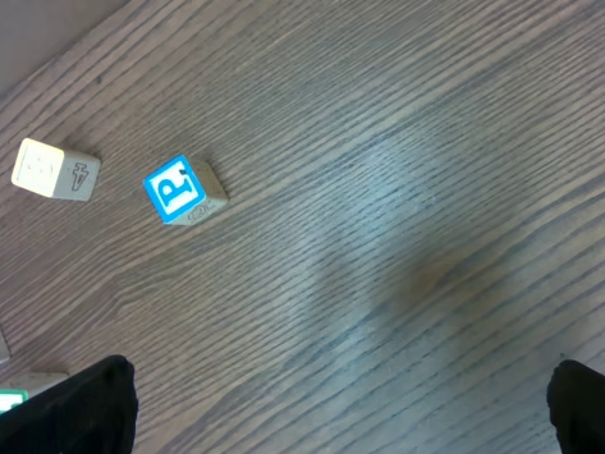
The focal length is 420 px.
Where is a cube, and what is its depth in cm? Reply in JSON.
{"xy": [55, 172], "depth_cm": 24.4}
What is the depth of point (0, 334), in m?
0.283
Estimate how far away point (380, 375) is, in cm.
24.5
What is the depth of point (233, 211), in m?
0.260
